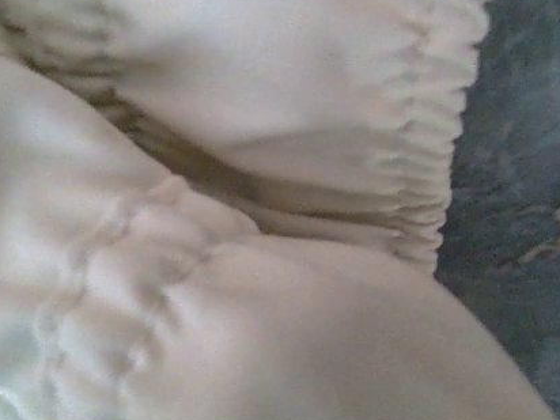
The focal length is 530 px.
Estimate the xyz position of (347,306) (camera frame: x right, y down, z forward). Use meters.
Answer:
(0.008, 0.011, 0.060)

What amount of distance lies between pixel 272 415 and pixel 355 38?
4.3cm

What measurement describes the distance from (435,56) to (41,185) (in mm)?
50

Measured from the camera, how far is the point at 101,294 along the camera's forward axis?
0.201 ft

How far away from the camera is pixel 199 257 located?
0.207ft

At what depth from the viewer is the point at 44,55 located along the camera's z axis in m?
0.072

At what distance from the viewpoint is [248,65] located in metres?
0.066

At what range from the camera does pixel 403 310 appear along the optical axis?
0.201 ft

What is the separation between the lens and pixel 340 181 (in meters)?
0.069

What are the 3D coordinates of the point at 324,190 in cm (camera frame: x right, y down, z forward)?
(0.6, -0.2, 7.1)

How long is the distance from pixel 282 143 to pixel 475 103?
24mm

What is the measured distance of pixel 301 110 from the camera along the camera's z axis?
0.066 metres

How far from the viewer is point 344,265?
0.211 feet

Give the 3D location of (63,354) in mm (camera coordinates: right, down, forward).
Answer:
(-25, 17, 61)

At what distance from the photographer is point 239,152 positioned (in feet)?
0.231

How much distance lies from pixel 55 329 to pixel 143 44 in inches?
1.45

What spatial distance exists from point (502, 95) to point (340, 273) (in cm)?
2.9
